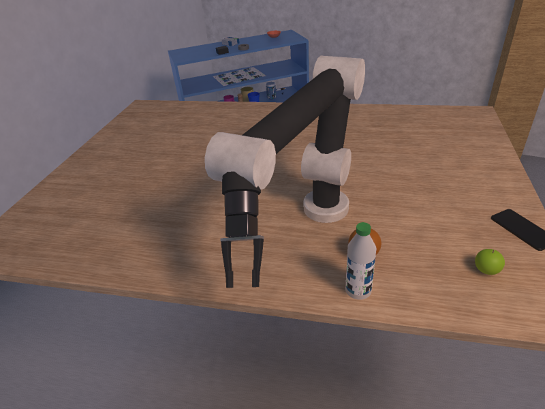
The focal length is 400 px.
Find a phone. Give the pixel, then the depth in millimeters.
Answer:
(521, 228), 1086 millimeters

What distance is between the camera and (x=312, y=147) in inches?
43.52

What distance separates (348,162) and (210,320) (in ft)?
4.308

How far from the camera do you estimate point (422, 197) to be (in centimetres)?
123.8

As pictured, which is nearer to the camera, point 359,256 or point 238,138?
point 238,138

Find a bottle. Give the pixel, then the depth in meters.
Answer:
[360,263], 0.876 meters

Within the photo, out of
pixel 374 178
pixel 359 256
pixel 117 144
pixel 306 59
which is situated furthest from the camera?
pixel 306 59

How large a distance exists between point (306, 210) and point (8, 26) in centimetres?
204.9

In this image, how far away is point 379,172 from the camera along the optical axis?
4.478 ft

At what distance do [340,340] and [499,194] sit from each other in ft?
3.452

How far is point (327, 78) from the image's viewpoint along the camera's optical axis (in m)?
0.990

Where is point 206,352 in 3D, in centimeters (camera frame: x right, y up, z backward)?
(-31.5, -71.1, -194.1)

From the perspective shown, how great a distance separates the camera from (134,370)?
1894 millimetres

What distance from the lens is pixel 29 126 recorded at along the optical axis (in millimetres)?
2393

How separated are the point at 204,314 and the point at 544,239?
1585 millimetres

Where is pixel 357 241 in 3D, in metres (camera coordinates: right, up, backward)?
(0.181, -0.079, -0.863)

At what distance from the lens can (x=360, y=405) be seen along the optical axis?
1.691 metres

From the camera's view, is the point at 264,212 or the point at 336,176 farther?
the point at 264,212

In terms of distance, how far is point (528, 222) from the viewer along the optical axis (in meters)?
1.103
